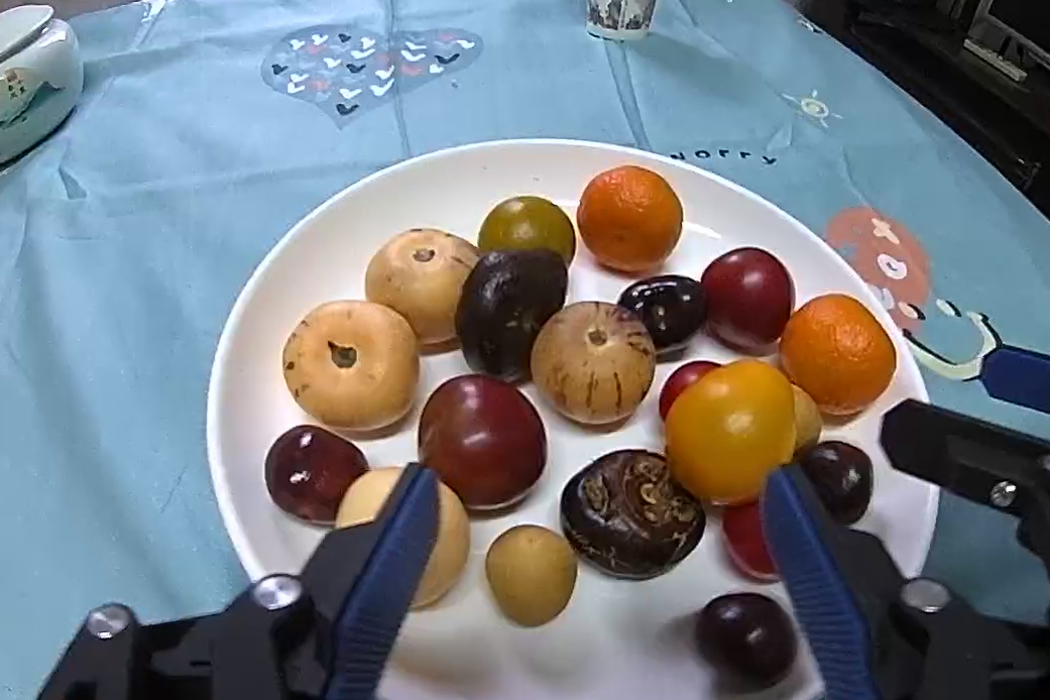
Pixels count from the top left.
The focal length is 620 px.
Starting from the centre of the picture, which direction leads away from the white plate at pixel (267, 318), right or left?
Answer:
Right.
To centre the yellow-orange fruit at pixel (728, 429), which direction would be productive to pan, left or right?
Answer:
Right.
